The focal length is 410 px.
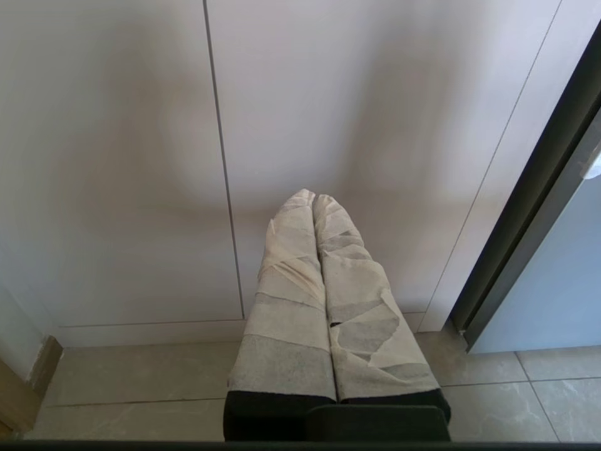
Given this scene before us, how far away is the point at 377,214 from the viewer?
793mm

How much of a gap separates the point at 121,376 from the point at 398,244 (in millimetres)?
723

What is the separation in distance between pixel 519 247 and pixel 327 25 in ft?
1.92

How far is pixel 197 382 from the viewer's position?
3.242 ft

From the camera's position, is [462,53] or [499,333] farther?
[499,333]

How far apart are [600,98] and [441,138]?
22.9 cm

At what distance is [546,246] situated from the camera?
2.599 ft

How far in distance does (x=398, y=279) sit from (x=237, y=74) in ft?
1.93

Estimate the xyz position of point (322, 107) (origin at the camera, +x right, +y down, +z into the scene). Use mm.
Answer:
(30, -175, 620)

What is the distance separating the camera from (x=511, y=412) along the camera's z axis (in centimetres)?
100.0

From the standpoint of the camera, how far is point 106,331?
3.165 ft

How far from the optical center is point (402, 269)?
3.042 ft

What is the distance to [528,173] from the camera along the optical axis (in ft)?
2.62

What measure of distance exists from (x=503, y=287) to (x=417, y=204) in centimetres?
29.8

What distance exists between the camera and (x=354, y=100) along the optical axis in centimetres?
61.9

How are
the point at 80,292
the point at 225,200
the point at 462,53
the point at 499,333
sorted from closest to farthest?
1. the point at 462,53
2. the point at 225,200
3. the point at 80,292
4. the point at 499,333

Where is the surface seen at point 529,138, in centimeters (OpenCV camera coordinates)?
(37.9, -14.5, 71.5)

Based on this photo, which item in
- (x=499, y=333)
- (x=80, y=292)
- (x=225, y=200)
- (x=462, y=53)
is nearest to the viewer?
(x=462, y=53)

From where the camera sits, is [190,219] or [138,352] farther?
[138,352]

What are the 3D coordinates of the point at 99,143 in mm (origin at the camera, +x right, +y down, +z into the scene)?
(-305, -124, 611)

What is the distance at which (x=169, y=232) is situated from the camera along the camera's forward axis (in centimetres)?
76.1

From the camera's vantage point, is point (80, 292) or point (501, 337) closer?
point (80, 292)

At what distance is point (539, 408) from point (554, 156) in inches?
25.02
